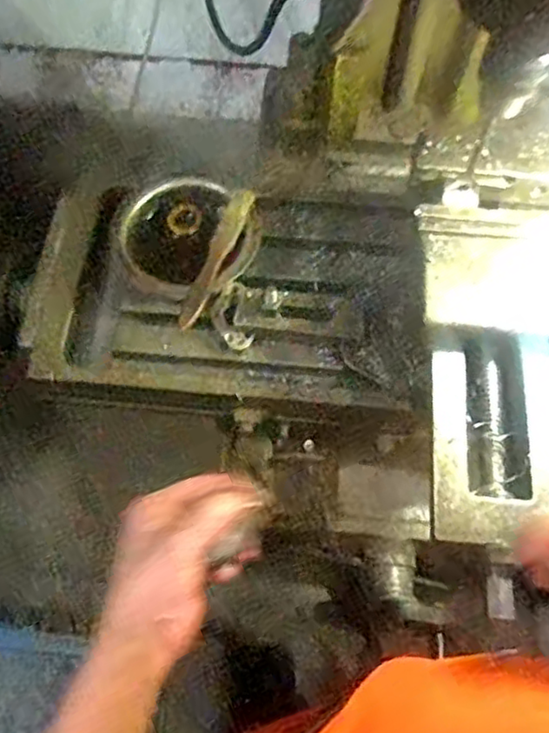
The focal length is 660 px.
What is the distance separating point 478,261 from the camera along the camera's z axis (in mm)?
515

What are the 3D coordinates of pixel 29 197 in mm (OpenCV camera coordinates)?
(-793, -544, 2130)

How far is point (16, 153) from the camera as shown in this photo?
2081mm

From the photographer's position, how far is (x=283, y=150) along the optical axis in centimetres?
100.8

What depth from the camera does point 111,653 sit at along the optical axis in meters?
0.35

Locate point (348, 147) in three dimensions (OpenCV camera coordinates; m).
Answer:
(0.103, -0.304, 0.930)

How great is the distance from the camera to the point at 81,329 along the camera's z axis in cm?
63.5

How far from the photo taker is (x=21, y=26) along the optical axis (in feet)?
5.62

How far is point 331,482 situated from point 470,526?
296mm

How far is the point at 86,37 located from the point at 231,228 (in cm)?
135.2

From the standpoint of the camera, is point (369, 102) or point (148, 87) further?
point (148, 87)

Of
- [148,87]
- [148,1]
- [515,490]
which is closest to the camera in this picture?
[515,490]

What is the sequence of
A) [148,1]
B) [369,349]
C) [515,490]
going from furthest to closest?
[148,1]
[369,349]
[515,490]

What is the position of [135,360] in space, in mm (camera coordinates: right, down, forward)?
(-131, -6, 618)

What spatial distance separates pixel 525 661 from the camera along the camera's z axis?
37.4cm

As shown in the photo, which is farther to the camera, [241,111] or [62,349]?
[241,111]

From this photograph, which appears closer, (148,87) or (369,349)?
(369,349)

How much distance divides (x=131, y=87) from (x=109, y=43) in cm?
12.1

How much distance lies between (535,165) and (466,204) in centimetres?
8.5

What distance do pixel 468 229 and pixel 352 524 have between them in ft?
1.19

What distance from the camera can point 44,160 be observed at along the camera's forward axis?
2074mm

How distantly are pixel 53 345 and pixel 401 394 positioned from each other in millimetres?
321

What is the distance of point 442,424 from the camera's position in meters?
0.49
